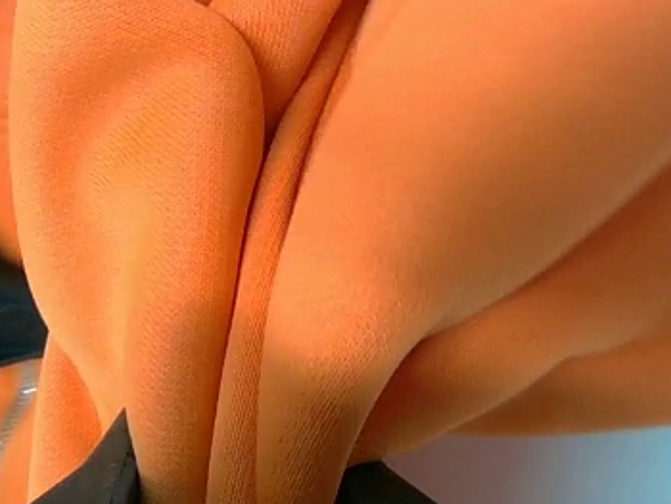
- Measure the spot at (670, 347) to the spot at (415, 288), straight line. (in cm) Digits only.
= 9
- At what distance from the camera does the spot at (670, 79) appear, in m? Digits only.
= 0.12
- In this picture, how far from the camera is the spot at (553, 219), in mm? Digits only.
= 118
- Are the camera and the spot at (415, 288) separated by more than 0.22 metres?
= no
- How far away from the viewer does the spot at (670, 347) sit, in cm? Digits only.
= 17
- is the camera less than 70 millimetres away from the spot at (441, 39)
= no
